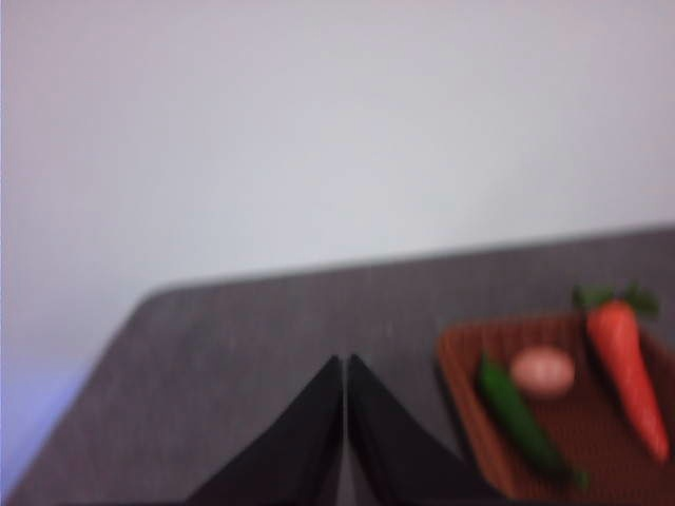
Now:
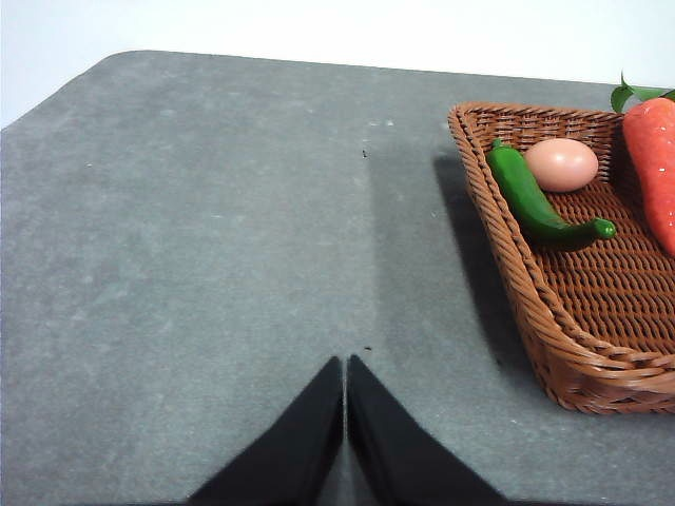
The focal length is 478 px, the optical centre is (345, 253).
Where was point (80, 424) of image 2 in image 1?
out of view
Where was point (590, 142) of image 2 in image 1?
[564, 344]
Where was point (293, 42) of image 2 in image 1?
[296, 256]
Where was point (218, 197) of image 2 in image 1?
hidden
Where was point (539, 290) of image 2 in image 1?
out of view
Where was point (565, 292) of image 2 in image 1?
out of view
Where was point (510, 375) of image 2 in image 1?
out of view
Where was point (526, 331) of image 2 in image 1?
out of view
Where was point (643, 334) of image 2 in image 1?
out of view
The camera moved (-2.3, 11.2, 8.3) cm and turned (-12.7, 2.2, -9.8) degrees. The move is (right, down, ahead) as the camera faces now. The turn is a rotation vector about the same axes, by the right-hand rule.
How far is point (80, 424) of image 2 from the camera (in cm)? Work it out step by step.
Same point in image 1: out of view, so can't triangulate
Estimated depth ≈ 21.9 cm
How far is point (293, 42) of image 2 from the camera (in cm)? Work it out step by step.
Same point in image 1: (296, 256)
Lens distortion: small
With the camera's turn undone = (296, 256) rotated by (12.7, -2.2, 9.8) degrees = (285, 138)
Shift in y = 138 - 42 = 96 px
Pixels from centre = 138 - 253 = -115 px
Depth = (focal length × move down - pixels from centre × move ahead) / shift = (478 × 11.2 - (-115) × 8.3) / 96 = (5353.6 - (-954.5)) / 96 = 6308.1 / 96 = 65.7 cm
